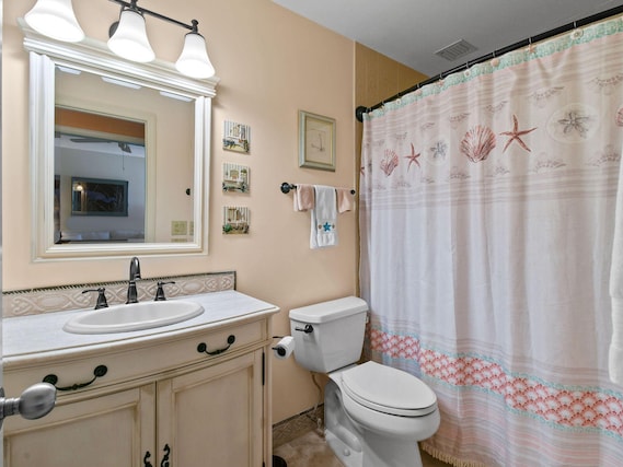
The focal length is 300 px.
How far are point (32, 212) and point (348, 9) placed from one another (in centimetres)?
183

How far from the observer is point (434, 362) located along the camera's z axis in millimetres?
1542

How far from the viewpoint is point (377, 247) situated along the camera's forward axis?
1.88 m

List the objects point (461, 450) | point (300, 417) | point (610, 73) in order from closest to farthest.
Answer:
point (610, 73) → point (461, 450) → point (300, 417)

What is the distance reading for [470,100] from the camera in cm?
144

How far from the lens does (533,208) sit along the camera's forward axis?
123cm

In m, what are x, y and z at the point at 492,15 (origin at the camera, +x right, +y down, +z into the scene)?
(1.03, -1.24, 1.70)

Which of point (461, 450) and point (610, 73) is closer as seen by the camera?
point (610, 73)

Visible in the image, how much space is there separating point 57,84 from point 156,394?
1199 mm

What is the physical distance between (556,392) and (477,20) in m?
1.95

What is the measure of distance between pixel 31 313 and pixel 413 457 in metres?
1.67

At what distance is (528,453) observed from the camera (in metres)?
1.25

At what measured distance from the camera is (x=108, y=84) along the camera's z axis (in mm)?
1241

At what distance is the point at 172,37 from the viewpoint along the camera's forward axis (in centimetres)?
136

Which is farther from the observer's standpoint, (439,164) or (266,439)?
(439,164)

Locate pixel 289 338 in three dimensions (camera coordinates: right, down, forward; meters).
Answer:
(-0.10, 0.48, 1.35)

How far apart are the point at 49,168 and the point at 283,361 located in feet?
4.62

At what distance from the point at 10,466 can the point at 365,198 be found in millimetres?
1879

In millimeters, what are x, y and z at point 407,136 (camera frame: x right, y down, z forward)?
(562, -570, 1735)

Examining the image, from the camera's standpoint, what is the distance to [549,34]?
118 centimetres

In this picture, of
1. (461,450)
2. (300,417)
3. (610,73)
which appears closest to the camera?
(610,73)

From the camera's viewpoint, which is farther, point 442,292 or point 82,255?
point 442,292

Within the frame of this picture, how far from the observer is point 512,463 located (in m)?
1.28
